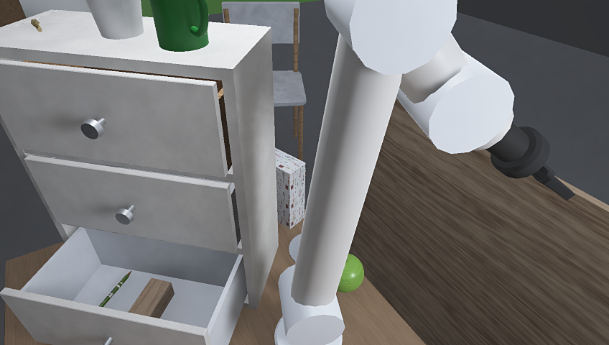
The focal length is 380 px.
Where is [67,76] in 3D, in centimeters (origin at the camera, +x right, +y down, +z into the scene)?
(-30.2, -12.2, 47.9)

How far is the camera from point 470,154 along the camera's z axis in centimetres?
91.3

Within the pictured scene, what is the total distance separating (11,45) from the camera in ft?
1.61

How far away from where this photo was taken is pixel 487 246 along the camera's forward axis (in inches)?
37.49

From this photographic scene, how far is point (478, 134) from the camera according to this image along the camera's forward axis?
399mm

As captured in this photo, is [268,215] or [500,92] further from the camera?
[268,215]

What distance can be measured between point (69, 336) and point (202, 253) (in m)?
0.24

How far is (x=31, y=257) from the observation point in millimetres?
827

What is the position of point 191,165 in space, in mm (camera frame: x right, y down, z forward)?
(-159, -10, 528)

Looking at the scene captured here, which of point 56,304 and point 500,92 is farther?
point 56,304

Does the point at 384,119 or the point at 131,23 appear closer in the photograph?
the point at 384,119

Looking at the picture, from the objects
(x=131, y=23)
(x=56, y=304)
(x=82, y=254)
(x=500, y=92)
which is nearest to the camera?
(x=500, y=92)

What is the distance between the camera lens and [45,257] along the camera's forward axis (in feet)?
2.72

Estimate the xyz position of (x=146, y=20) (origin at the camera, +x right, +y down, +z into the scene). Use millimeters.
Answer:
(-249, -238, 591)

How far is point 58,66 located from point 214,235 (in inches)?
12.50

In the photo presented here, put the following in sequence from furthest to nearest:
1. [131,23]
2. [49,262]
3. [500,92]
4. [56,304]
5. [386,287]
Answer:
[386,287] → [49,262] → [56,304] → [131,23] → [500,92]

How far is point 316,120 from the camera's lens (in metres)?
2.74

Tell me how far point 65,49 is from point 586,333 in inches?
42.36

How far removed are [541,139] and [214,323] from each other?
0.52 metres

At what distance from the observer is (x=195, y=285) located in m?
0.76

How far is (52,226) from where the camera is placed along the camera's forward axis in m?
1.85

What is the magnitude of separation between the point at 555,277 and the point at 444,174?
337 millimetres

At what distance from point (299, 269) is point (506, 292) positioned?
681mm
